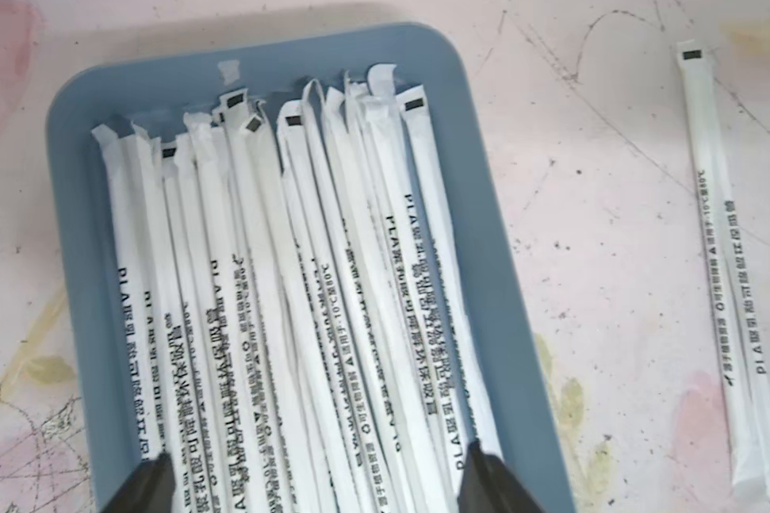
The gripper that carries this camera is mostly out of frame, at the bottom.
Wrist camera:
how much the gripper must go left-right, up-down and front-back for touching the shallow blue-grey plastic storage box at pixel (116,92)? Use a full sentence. Head 8.8 cm to the left, 1.9 cm up and 16.1 cm forward.
